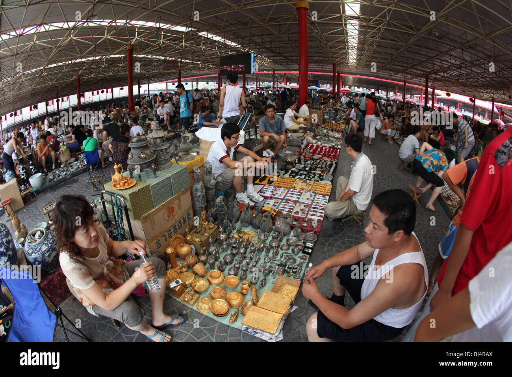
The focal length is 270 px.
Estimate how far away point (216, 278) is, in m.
2.900
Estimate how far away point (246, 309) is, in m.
2.564
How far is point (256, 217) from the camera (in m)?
3.805
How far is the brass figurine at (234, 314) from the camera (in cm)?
246.7
